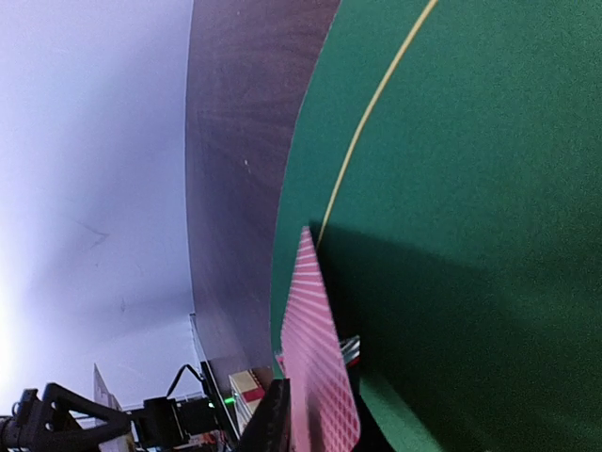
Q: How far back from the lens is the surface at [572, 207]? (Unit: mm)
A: 43 millimetres
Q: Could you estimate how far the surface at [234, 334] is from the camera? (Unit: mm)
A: 287 millimetres
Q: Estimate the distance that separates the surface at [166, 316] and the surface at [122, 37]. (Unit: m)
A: 0.525 metres
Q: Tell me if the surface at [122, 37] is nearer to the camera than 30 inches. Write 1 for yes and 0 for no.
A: 1
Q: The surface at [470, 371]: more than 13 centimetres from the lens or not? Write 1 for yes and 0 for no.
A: 0
